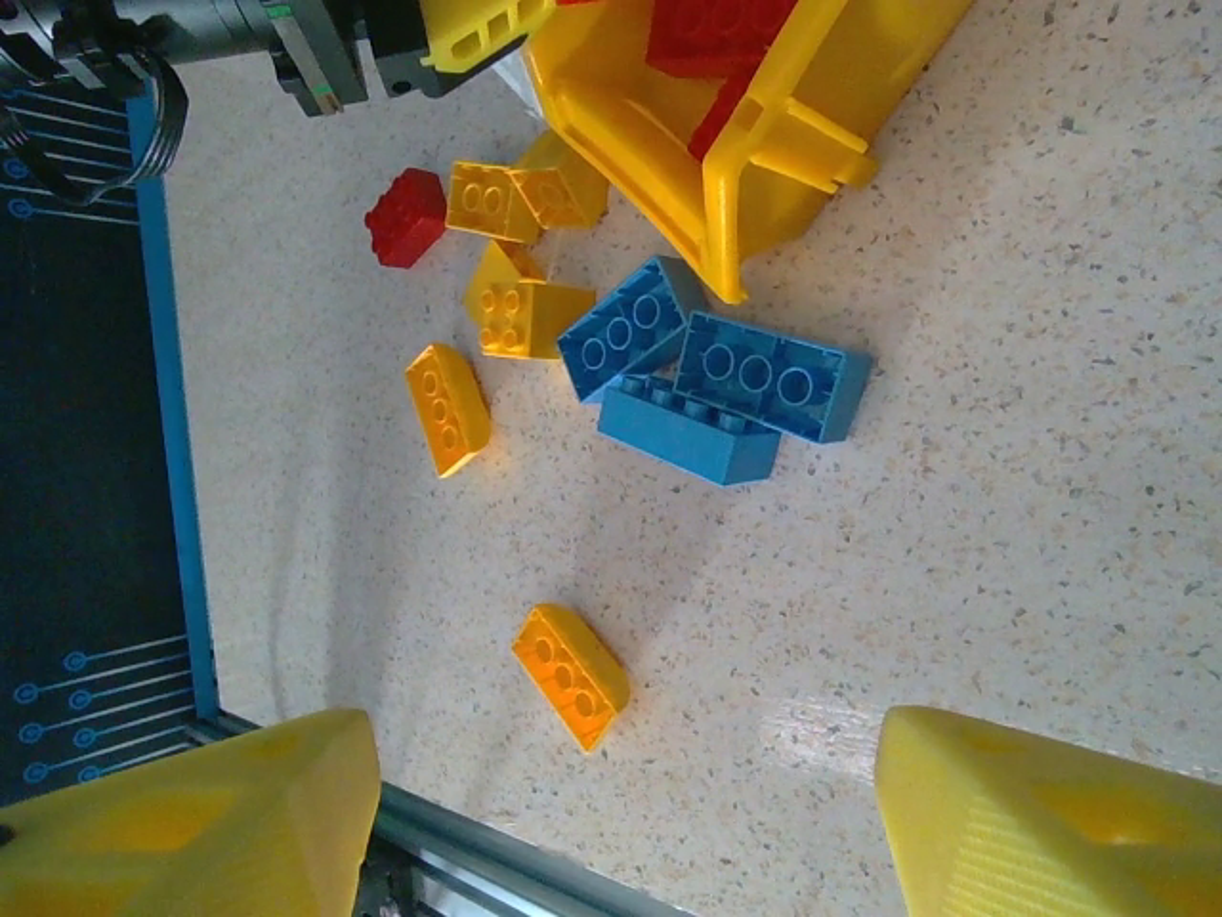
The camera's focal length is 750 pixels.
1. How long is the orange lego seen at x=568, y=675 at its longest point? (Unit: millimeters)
63 mm
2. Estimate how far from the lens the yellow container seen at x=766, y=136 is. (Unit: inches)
7.8 in
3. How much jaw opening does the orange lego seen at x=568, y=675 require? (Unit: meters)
0.038 m
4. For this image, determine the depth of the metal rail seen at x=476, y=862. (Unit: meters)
0.439 m
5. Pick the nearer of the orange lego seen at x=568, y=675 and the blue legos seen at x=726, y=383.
the blue legos
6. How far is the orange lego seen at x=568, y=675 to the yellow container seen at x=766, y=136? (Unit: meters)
0.239 m
